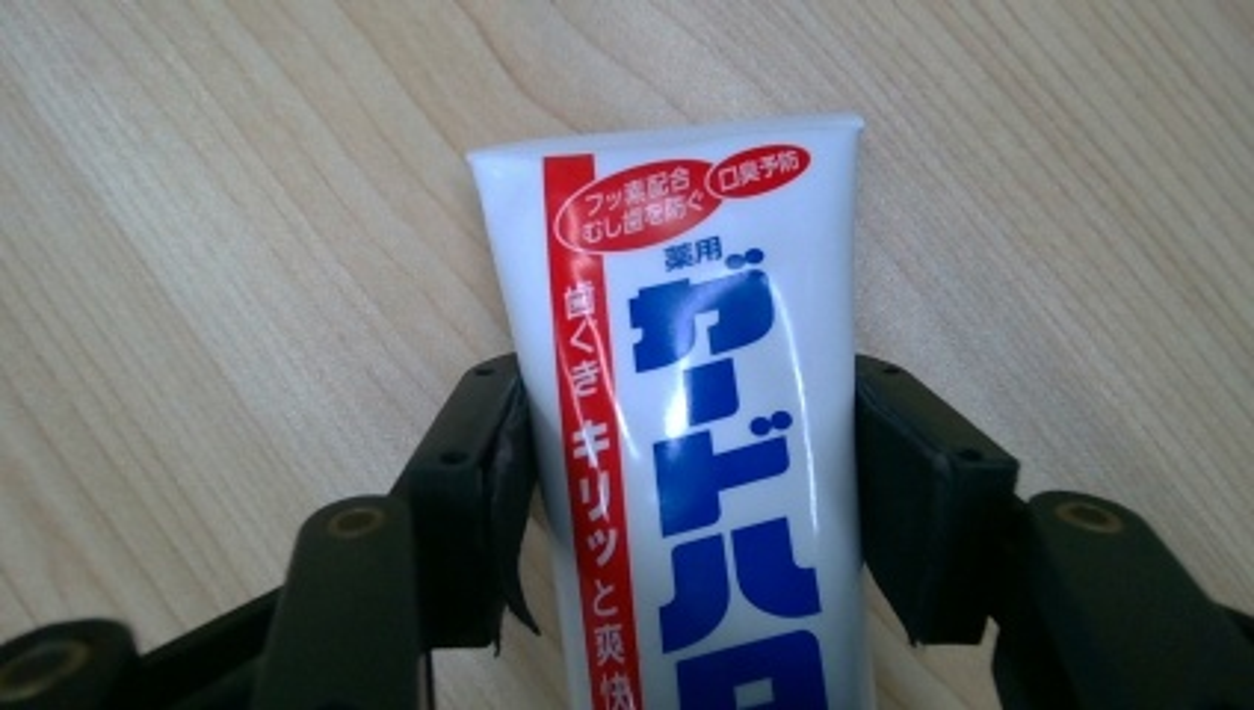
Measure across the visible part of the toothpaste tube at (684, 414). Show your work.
True size ≈ 4.0 cm
Opposite edges: (533, 418), (849, 411)
Size in pixels = √((849 − 533)² + (418 − 411)²) = 316 px
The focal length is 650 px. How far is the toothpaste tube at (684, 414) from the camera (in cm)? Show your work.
Distance from the camera = focal length × true size ÷ size in pixels = 650 × 4.0 ÷ 316 = 8.2 cm
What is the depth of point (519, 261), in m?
0.081
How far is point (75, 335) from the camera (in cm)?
10.9
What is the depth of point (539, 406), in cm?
8.2
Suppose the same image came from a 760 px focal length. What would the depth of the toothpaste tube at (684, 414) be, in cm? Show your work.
Distance from the camera = focal length × true size ÷ size in pixels = 760 × 4.0 ÷ 316 = 9.6 cm
